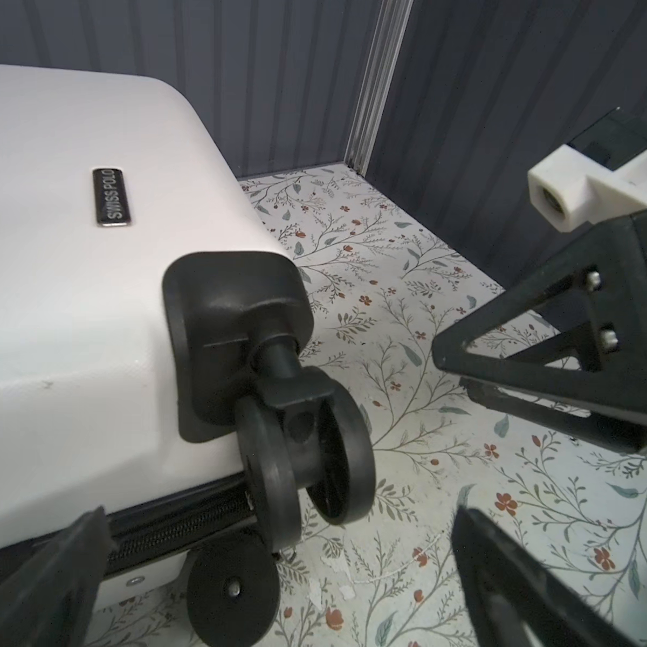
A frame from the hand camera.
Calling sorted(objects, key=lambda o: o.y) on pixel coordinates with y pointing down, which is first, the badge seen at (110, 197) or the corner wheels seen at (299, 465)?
the badge
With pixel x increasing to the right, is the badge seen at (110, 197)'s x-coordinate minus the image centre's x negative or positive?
negative
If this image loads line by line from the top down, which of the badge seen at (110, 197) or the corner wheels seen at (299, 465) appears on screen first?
the badge
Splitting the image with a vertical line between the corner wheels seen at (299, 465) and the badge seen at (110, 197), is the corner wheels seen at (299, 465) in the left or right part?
right
